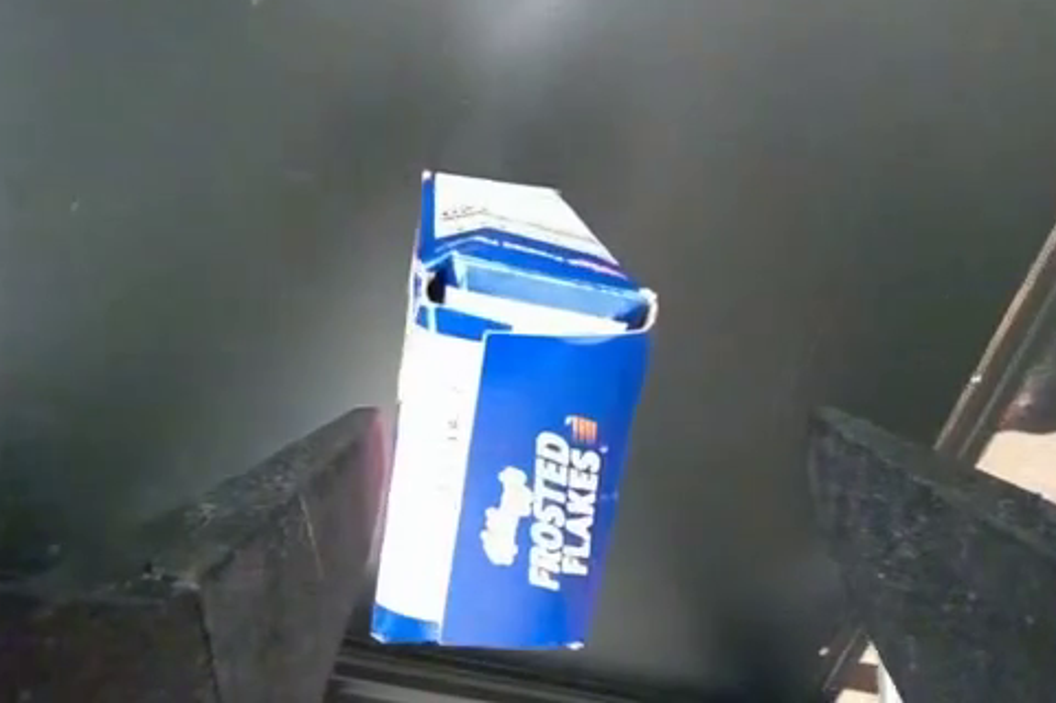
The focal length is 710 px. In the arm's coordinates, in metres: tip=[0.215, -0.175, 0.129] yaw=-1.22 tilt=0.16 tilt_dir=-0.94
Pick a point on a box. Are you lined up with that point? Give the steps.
Box: pixel (530, 321)
Spot straight below the gripper: (586, 412)
Gap right in the image ~ -0.010 m
Gap up in the image ~ 0.017 m
Image right, in the arm's axes = (cos(yaw), sin(yaw)) = (cos(-1.22), sin(-1.22)) = (0.344, -0.939)
Image up, in the arm's axes = (-sin(yaw), cos(yaw)) = (0.939, 0.344)
Move = gap right * image right + gap up * image up = -0.010 * (0.344, -0.939) + 0.017 * (0.939, 0.344) = (0.013, 0.015) m
New position = tip + move = (0.215, -0.175) + (0.013, 0.015) = (0.228, -0.160) m
Length of the move = sqrt(0.013**2 + 0.015**2) = 0.01985 m
Lined up (within 0.02 m)? 0.01985 < 0.02, so yes
